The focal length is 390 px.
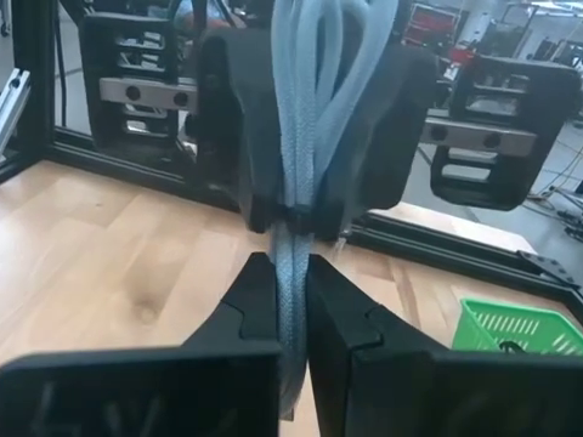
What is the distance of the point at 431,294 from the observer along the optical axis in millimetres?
477

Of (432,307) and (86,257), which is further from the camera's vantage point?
(432,307)

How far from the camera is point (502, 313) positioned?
15.49 inches

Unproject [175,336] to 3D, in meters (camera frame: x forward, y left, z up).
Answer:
(0.311, 0.094, -0.095)

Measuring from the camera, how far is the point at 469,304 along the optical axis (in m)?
0.383

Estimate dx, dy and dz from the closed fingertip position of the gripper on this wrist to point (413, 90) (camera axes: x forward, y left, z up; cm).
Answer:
(2.8, -4.1, 6.1)

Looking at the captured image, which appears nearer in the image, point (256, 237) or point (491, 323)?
point (491, 323)

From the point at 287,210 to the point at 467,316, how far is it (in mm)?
331

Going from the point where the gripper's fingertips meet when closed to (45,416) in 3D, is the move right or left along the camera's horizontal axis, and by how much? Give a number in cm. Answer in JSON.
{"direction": "left", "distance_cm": 2.3}

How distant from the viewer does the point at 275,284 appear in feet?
0.286

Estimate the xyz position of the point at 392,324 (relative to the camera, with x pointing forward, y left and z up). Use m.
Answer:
(0.072, -0.018, -0.019)

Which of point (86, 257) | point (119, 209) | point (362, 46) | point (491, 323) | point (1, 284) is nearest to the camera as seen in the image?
point (362, 46)

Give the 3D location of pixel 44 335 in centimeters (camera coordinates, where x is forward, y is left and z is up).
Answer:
(27.4, 18.2, -8.6)

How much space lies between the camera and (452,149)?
0.580 feet

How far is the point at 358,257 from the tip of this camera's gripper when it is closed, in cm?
40.1

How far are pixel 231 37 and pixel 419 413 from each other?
0.128 metres

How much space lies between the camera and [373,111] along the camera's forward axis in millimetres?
115

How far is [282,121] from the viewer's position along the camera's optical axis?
9.7 cm

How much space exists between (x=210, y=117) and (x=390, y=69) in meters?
0.066

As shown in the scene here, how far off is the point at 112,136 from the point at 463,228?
60.4 centimetres

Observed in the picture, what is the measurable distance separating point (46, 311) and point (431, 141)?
0.974ft

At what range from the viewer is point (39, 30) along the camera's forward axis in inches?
16.19

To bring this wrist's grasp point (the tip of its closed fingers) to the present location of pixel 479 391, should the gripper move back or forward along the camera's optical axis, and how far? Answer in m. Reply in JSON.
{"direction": "back", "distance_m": 0.071}

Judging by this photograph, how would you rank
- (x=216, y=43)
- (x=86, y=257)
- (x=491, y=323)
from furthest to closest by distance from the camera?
(x=491, y=323) > (x=86, y=257) > (x=216, y=43)

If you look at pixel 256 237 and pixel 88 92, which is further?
pixel 256 237

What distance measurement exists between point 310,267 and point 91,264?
31.8cm

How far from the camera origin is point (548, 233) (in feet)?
10.910
